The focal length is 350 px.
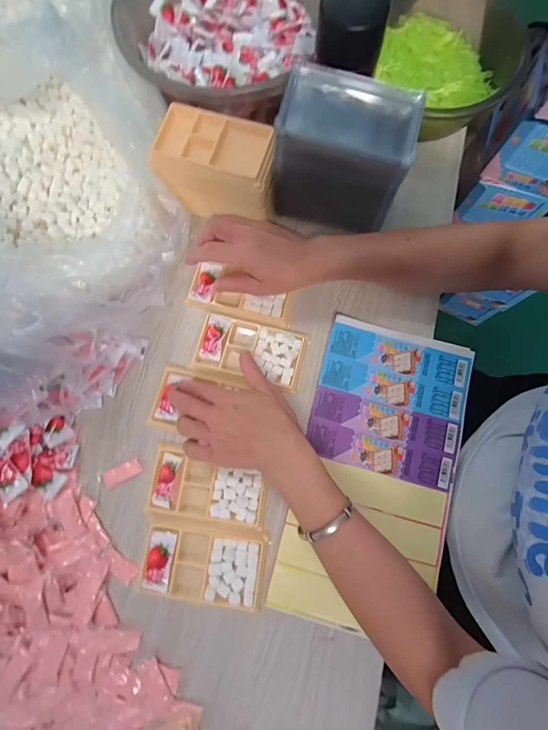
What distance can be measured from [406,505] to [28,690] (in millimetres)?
430

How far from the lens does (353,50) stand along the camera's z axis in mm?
341

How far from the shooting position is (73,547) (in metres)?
0.385

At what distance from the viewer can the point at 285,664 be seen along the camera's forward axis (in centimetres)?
36.0

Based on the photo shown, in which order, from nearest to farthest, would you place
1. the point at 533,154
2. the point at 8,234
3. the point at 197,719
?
1. the point at 197,719
2. the point at 8,234
3. the point at 533,154

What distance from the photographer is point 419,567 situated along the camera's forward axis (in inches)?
14.81

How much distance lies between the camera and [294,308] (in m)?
0.442

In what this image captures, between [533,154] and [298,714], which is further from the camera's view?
[533,154]

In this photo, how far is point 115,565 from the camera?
382 mm

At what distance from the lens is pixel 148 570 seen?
0.374 meters

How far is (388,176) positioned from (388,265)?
9.0 centimetres

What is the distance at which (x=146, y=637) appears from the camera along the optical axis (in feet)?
1.206

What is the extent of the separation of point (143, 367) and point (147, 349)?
0.024 meters

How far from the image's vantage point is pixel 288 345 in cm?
42.5

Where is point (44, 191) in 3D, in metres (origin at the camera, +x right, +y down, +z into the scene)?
(-0.318, -0.241, 0.479)

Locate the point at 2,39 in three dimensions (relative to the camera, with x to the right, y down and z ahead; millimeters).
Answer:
(-281, -336, 356)

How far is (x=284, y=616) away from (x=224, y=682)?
0.282 ft

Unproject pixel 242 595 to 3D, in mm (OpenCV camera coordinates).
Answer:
(-33, 243, 367)

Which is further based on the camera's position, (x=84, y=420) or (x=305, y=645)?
(x=84, y=420)

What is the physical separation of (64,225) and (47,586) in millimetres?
436

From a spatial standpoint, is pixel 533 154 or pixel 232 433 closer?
pixel 232 433

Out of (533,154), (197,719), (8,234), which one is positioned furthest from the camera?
(533,154)

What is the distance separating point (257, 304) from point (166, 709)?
444 millimetres
